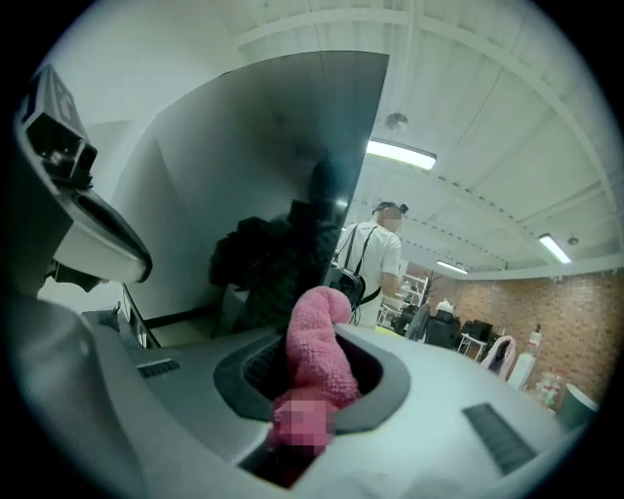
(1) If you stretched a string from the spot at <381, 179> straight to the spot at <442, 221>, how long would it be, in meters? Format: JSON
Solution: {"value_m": 1.657}
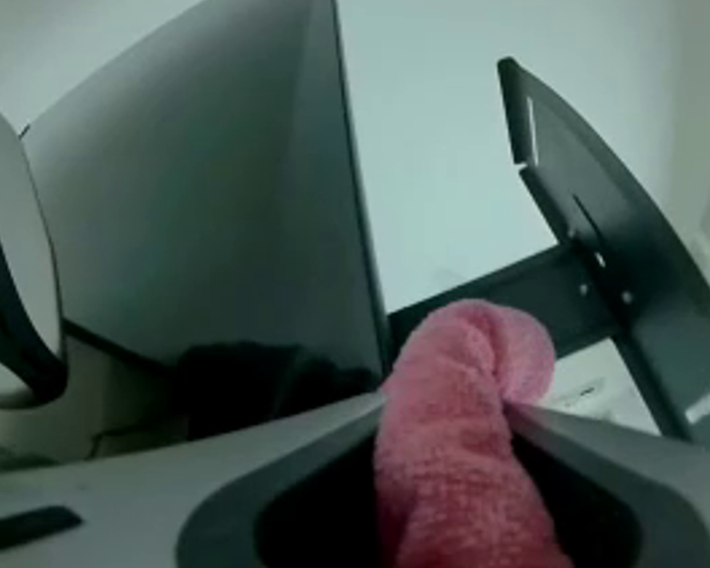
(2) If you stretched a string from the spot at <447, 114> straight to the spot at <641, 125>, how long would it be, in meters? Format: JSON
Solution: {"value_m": 0.656}
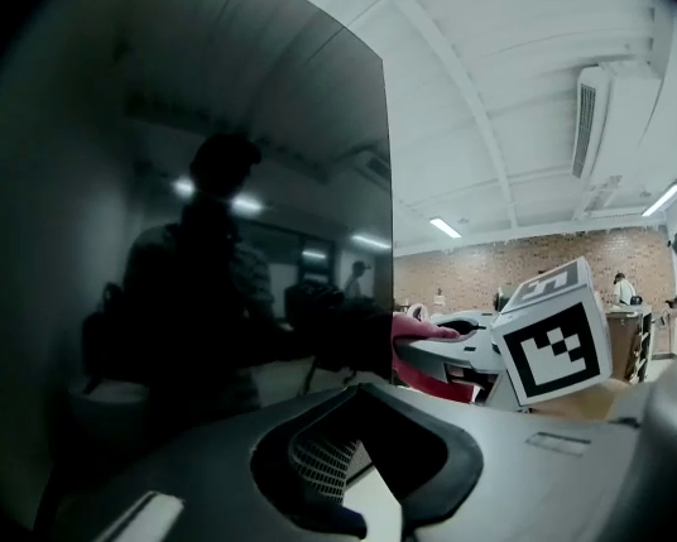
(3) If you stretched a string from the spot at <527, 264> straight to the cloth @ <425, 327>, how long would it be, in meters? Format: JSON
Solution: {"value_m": 4.567}
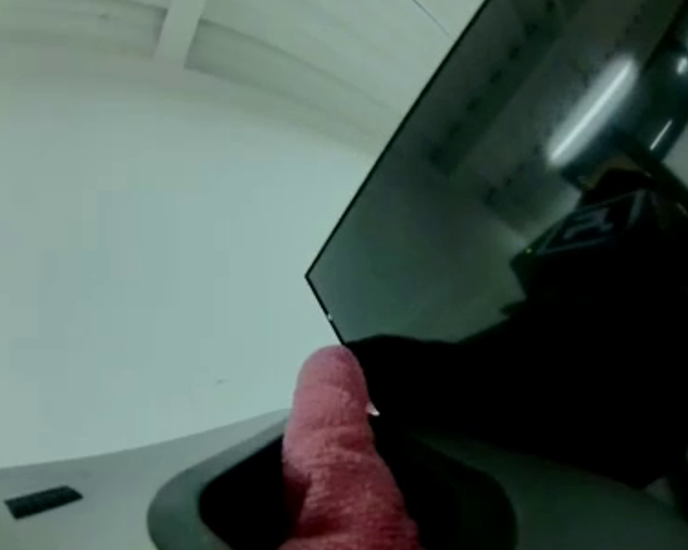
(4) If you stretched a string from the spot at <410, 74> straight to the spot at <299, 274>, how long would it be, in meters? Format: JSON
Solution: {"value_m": 1.556}
